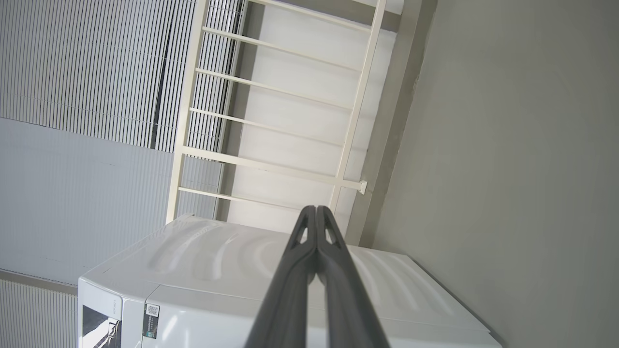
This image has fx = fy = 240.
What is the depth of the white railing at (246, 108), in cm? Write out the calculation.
Real size ≈ 82.3 cm
Edge pixels: (180, 101), (358, 120)
Apparent size = √((358 − 180)² + (120 − 101)²) = 179 px
Distance from the camera = focal length × real size / apparent size = 240 × 82.3 / 179 = 110.3 cm
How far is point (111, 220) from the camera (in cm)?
119.9
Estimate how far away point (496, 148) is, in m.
0.598
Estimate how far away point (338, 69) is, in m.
1.171
